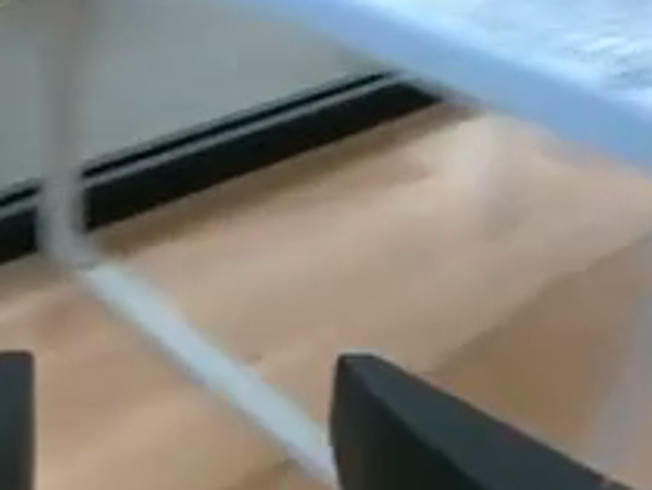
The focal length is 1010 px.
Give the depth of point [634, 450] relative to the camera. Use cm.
29.2 centimeters
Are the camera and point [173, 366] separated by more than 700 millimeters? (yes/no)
No
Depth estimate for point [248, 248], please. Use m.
0.342 meters
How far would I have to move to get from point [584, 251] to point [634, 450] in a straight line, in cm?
8.5 centimeters
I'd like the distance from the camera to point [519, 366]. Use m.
0.307 meters
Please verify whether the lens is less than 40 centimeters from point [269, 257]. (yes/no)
Yes
